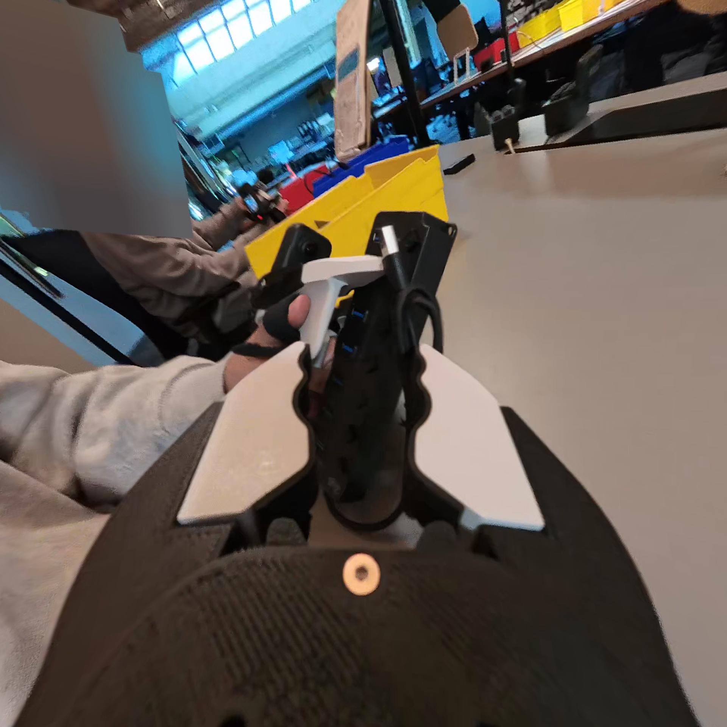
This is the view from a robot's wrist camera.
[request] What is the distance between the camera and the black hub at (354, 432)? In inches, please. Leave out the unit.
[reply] 6.7
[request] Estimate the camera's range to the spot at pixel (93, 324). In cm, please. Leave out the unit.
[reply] 346.8
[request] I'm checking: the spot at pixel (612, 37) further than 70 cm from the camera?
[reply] Yes
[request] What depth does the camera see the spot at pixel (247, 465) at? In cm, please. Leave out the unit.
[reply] 7.3
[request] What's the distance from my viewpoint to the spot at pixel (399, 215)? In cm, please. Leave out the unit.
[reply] 16.5
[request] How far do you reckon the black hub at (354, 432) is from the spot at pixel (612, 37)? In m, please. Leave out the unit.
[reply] 2.283
